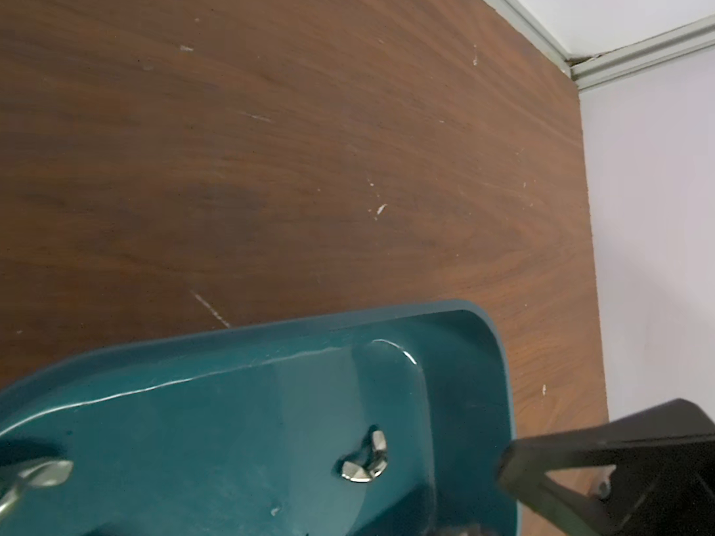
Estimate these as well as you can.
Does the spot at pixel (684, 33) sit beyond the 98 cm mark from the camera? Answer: No
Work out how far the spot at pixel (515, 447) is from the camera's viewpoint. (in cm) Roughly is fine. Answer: 13 cm
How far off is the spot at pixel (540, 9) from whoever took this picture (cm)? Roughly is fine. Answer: 50 cm
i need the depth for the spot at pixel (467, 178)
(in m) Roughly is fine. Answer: 0.37 m
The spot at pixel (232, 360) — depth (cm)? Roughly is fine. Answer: 21 cm
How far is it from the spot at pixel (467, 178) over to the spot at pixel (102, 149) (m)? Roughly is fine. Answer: 0.26 m
